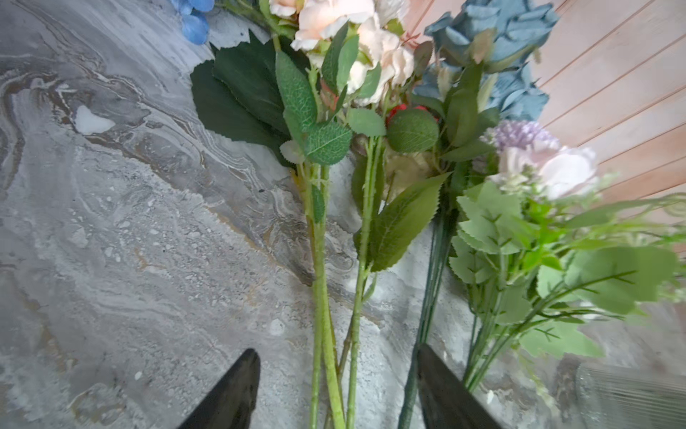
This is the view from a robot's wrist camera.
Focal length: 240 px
distance gripper fingertips→the pale green stems seen at 321,296, in mm? Reply in plain English.
Straight-line range from the fingertips to the pale green stems seen at 321,296: 68 millimeters.
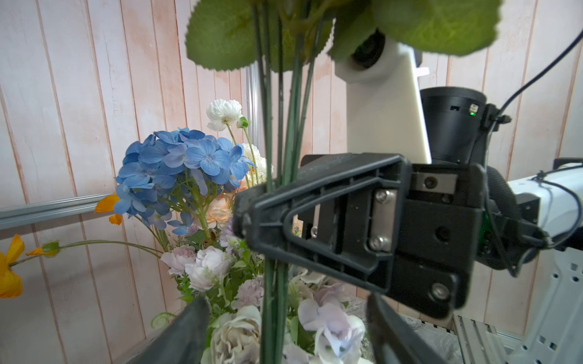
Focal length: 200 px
distance gripper fingertips→the blue hydrangea seen at 182,170, in mm? Reply in plain English.
Straight-line range from the fingertips to the blue hydrangea seen at 182,170: 178 millimeters.
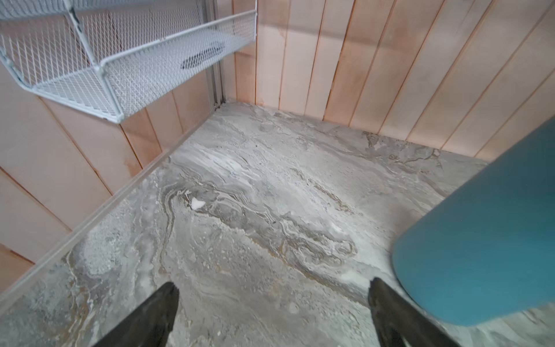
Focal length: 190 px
distance gripper fingertips→the teal vase seen at 486,240, in mm? Reply in plain English.
Straight-line range from the fingertips to the teal vase seen at 486,240: 179 millimeters.
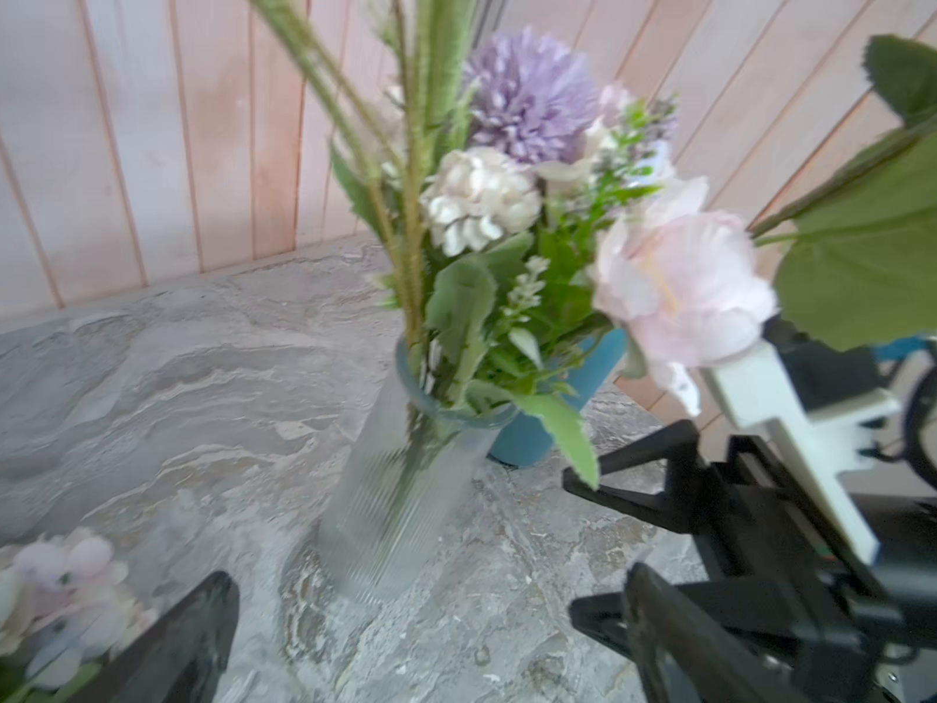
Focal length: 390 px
distance gripper fingertips→the lilac bloom seen at 530,97, in mm? Reply in plain English.
Straight-line range from the fingertips to the lilac bloom seen at 530,97: 153 millimeters.
